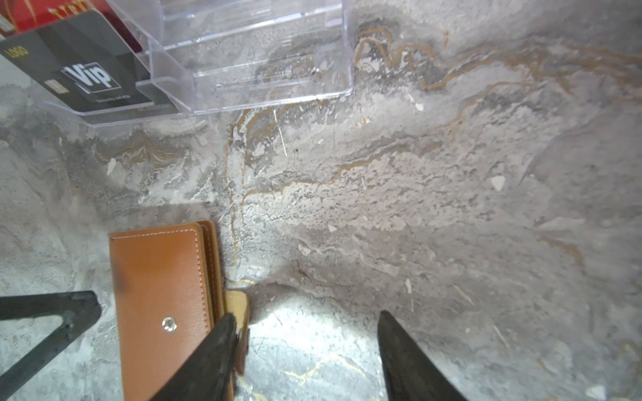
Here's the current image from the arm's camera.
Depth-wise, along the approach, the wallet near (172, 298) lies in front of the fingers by 3.1 cm.
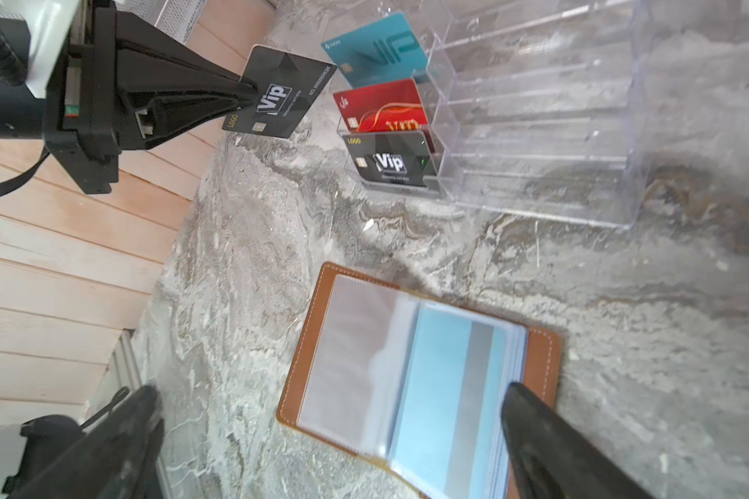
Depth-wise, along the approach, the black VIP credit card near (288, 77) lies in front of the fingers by 16.7 cm.
